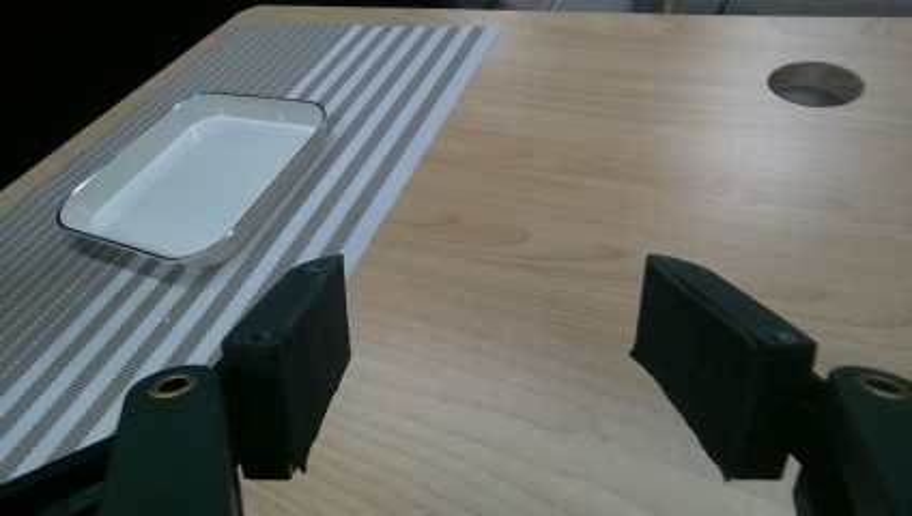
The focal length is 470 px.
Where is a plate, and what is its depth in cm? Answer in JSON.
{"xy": [175, 201], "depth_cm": 32.2}
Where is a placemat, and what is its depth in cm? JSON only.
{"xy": [112, 317], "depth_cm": 26.4}
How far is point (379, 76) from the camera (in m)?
0.381
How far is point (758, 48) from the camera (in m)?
0.319
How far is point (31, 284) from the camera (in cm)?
29.5
